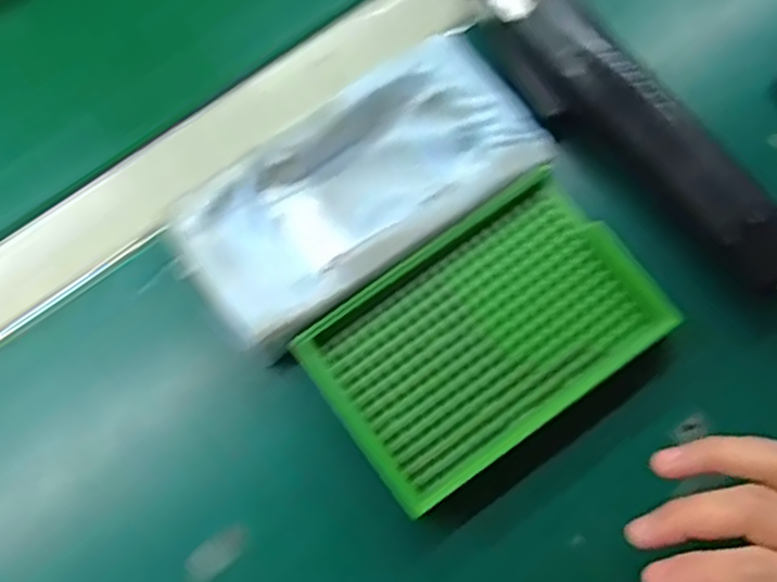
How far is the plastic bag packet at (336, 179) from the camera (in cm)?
35.7
